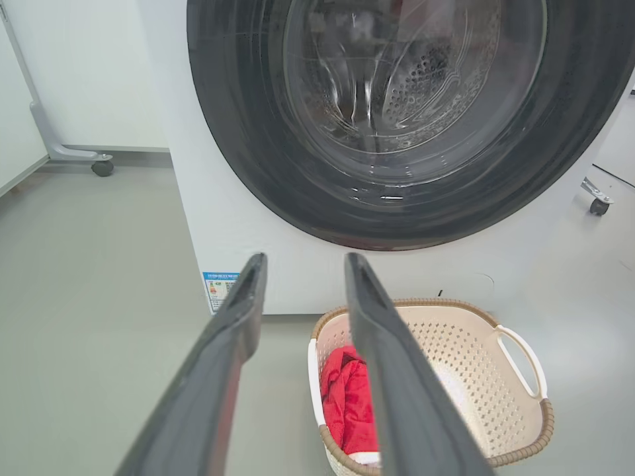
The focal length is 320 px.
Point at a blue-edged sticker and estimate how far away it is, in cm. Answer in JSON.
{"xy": [219, 279], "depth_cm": 58.2}
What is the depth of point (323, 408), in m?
0.435
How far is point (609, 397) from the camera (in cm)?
60.6
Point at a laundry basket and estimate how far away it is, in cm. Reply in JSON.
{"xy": [507, 412], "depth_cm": 44.7}
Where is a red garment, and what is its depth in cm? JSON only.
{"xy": [345, 387], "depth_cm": 45.0}
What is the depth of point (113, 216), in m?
0.901
